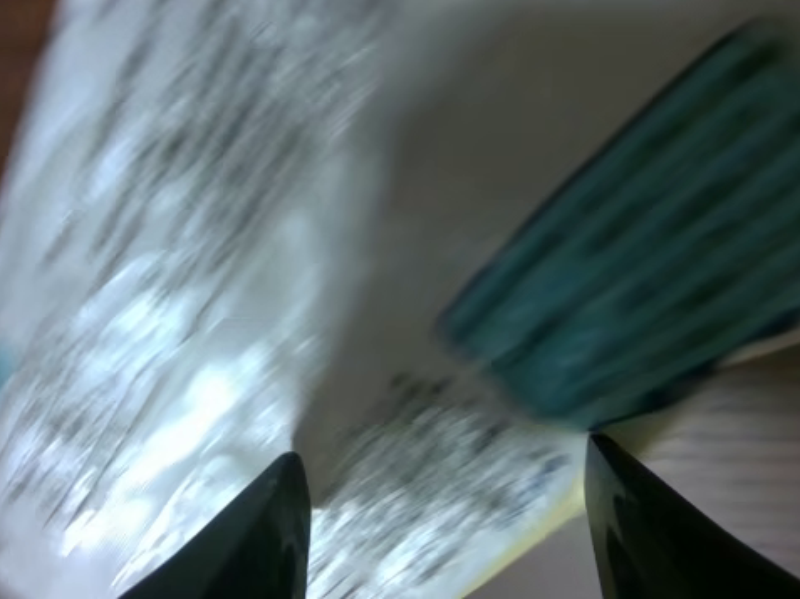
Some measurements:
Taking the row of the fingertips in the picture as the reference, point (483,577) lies below it.
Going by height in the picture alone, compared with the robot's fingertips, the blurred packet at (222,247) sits higher.
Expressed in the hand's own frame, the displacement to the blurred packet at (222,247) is 0.053 m to the left, 0.026 m up and 0.055 m forward.
